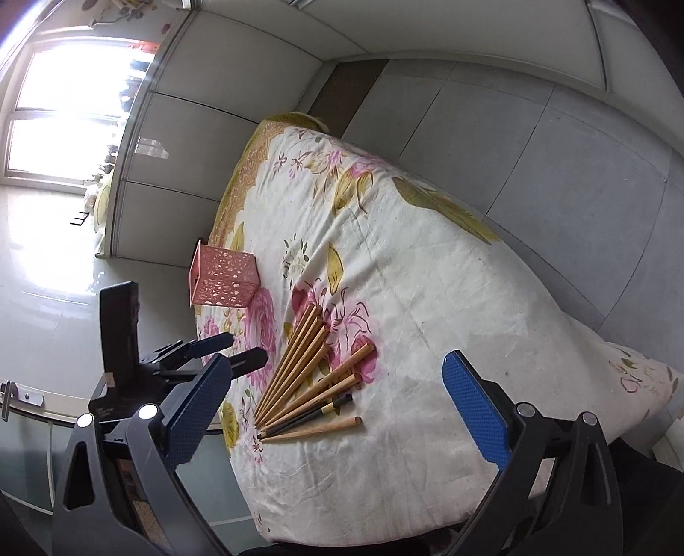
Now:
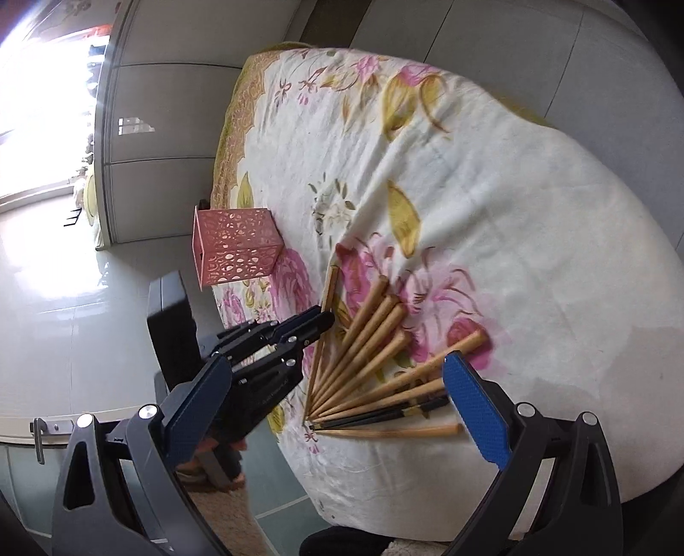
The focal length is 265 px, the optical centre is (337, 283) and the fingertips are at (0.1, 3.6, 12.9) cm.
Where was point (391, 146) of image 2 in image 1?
[335, 220]
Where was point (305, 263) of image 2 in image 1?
[273, 298]
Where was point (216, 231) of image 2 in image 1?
[211, 263]
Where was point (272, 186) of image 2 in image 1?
[260, 237]
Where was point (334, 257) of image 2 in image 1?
[291, 295]
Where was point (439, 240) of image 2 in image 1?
[351, 283]
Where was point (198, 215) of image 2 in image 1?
[200, 247]
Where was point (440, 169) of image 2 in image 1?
[358, 237]
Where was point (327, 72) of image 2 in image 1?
[311, 156]
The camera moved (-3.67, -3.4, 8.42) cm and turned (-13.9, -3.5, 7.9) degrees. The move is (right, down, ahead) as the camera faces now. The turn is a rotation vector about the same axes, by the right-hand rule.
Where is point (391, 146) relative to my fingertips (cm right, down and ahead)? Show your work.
Match in image 1: (335, 220)
Lens distortion: too large to triangulate
Estimated depth ≈ 16.0 cm
Right of the camera ≈ 3.7 cm
Down from the camera ≈ -9.3 cm
From the fingertips = (right, down, depth) - fingertips = (3.7, -9.3, 16.0) - (0.1, 3.6, 12.9) = (3.6, -12.9, 3.1) cm
Between the fingers? no
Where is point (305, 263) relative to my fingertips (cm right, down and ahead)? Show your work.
Match in image 1: (273, 298)
Lens distortion: too large to triangulate
Estimated depth ≈ 27.8 cm
Right of the camera = (x - centre x) * depth / focal length = (305 - 337) * 27.8 / 265 = -3.4 cm
Down from the camera = (y - centre y) * depth / focal length = (263 - 283) * 27.8 / 265 = -2.1 cm
From the fingertips = (right, down, depth) - fingertips = (-3.4, -2.1, 27.8) - (0.1, 3.6, 12.9) = (-3.5, -5.7, 14.9) cm
Between the fingers? no
